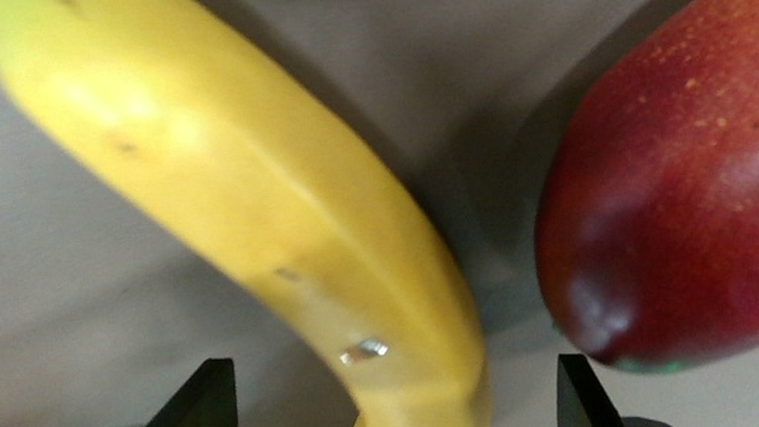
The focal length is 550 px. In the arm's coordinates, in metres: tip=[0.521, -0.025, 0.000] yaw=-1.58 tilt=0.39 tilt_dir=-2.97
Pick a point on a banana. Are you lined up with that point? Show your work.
Banana: at (247, 186)
Going straight down, the gripper lands at: (399, 368)
Gap right in the image ≈ -0.026 m
Gap up in the image ≈ 0.079 m
Image right, in the arm's axes = (cos(yaw), sin(yaw)) = (cos(-1.58), sin(-1.58)) = (-0.009, -1.000)
Image up, in the arm's axes = (-sin(yaw), cos(yaw)) = (1.000, -0.009)
Move = gap right · image right + gap up · image up = -0.026 · (-0.009, -1.000) + 0.079 · (1.000, -0.009) = (0.079, 0.025) m
Goal = tip + move = (0.521, -0.025) + (0.079, 0.025) = (0.600, 0.000) m
Distance to move = √(0.079² + 0.025²) = 0.083 m
Lined up (within 0.02 m)? 0.083 ≥ 0.02, so no
